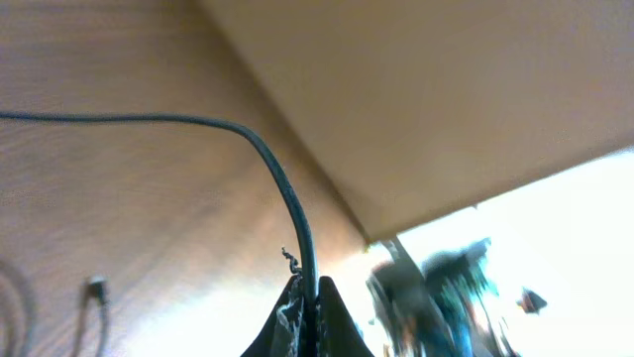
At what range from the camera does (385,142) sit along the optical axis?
2.661 feet

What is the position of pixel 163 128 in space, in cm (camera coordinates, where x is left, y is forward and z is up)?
(21.6, 45.0, 7.1)

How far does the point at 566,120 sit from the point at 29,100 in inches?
35.75

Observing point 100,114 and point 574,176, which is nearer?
point 100,114

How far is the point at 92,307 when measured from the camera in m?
0.280

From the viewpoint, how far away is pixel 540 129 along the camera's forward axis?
0.713 m

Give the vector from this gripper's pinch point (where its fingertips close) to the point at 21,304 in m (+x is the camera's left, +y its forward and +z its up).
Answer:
(0.225, 0.148, -0.062)

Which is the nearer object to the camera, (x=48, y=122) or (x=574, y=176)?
(x=48, y=122)

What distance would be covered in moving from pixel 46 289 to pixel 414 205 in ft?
2.551

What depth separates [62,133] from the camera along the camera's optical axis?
32.7 centimetres

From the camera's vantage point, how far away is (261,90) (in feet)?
2.522

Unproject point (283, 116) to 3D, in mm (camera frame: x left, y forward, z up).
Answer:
(86, 814, 158)

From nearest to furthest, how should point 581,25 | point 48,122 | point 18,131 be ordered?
1. point 18,131
2. point 48,122
3. point 581,25

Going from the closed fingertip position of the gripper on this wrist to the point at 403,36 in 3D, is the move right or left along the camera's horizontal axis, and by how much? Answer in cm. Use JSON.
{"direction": "right", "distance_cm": 18.8}

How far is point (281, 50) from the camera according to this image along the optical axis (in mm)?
766

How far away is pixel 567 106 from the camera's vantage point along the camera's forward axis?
2.232 feet

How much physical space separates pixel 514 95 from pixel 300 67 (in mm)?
485

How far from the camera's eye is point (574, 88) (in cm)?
66.3

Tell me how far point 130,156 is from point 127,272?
14.0cm

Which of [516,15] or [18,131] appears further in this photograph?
[516,15]

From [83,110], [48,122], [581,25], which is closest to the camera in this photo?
[48,122]

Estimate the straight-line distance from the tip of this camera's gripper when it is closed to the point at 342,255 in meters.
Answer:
0.661

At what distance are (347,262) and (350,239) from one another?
0.280 ft

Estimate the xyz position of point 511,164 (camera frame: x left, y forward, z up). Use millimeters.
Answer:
(-461, 760, 36)

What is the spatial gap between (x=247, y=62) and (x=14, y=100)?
0.530 metres

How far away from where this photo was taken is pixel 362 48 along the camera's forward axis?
72.8 centimetres

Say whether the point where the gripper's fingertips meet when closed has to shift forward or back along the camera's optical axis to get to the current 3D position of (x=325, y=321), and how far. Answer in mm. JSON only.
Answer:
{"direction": "back", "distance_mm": 28}
